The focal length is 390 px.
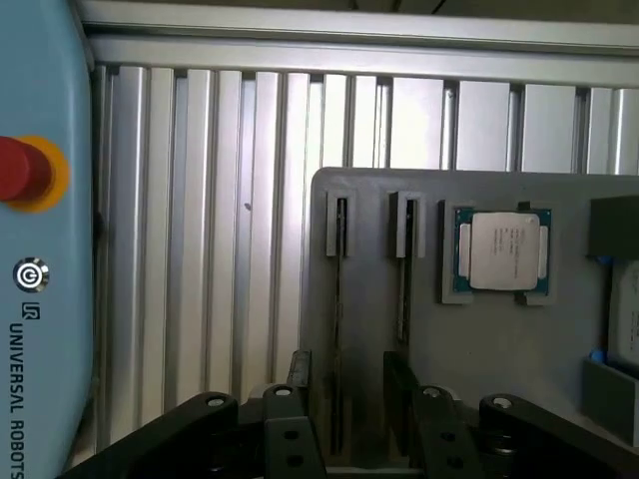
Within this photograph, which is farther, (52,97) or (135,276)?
(135,276)

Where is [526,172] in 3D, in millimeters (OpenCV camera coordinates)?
(122, -42, 228)

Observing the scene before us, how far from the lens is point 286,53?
23.4 cm

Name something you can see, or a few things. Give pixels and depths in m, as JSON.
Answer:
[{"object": "processor chip", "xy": [503, 248], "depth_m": 0.213}, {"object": "grey tray", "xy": [499, 339], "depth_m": 0.228}, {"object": "slatted table", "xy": [230, 259], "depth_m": 0.238}, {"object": "ram", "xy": [340, 299], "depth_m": 0.224}]

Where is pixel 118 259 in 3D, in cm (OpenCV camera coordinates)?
(-12.1, 1.0, 23.6)

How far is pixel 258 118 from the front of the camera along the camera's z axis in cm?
23.6

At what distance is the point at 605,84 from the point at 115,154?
300mm

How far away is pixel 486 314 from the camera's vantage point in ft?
0.745

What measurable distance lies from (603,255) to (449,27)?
0.159 metres

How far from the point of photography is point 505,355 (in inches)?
8.97

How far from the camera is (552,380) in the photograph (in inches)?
8.99

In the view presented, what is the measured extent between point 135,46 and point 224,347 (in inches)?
7.46

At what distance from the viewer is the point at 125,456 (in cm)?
7.8

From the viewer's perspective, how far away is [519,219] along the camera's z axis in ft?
0.700

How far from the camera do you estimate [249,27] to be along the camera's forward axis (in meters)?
0.231

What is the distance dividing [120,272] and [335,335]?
0.135m

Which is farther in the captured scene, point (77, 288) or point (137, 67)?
point (137, 67)
